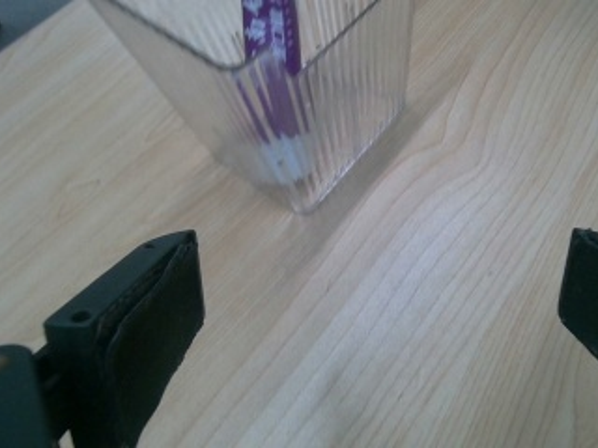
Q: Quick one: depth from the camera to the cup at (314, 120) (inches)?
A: 6.8
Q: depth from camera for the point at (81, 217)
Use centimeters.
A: 25.3
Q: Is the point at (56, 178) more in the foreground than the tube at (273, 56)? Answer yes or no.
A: no
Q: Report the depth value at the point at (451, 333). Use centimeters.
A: 17.5
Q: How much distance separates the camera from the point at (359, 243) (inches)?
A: 8.1
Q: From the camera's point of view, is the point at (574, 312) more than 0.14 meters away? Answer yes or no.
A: no
